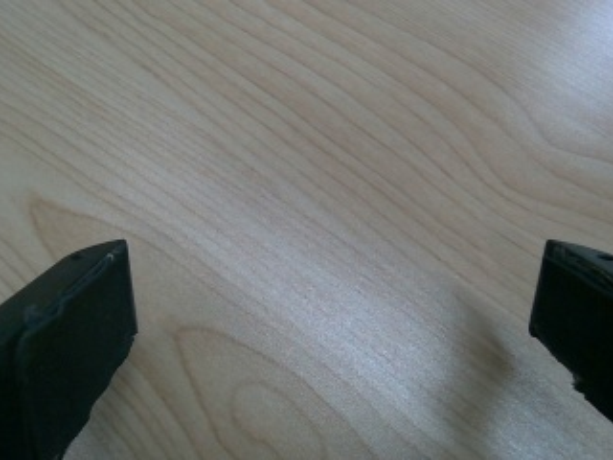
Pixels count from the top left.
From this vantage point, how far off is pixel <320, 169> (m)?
Approximately 0.127 metres.
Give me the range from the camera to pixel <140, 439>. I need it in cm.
Approximately 9.2 centimetres.
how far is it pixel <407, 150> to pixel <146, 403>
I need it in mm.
Approximately 102 millimetres.
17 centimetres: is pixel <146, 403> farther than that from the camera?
No.
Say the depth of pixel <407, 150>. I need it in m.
Approximately 0.133 metres.
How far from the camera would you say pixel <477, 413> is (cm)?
Approximately 10.1 centimetres.
